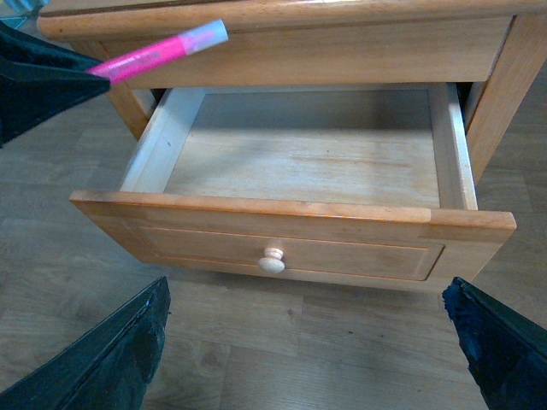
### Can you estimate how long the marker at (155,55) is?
That's around 8.5 centimeters.

